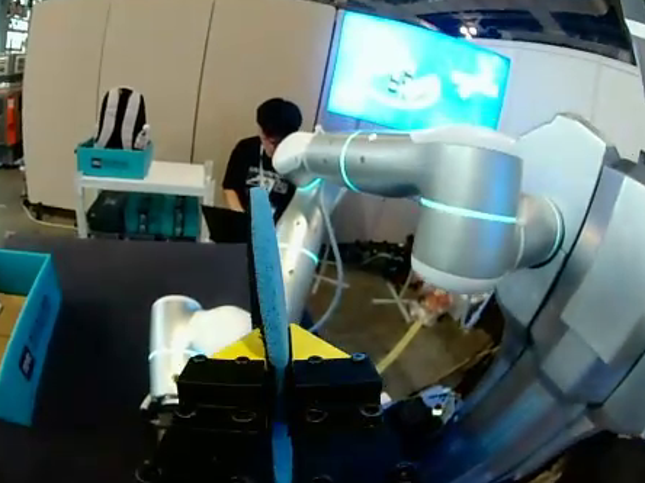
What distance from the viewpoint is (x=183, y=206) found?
160.0cm

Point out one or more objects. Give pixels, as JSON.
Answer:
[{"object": "insole", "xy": [269, 289]}]

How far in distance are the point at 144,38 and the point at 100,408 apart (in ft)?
6.81

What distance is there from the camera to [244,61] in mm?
1655

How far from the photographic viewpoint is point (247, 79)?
5.630 feet

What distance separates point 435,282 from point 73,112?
2.44 metres

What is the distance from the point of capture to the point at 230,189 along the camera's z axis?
1.62 m

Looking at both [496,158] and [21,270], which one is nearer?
[496,158]

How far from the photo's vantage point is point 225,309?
453 millimetres

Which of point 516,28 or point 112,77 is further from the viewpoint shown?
point 516,28

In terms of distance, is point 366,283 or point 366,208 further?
point 366,208

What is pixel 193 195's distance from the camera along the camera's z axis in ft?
4.93

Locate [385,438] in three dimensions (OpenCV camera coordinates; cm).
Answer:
(1.8, 5.0, 6.6)

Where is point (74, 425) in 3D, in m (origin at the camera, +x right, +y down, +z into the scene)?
(-0.409, 0.347, 0.332)

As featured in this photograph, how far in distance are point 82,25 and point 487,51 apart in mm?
2672

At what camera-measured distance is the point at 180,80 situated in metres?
1.63

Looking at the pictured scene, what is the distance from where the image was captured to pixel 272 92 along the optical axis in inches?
70.40

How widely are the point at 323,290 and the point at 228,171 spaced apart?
1058 millimetres
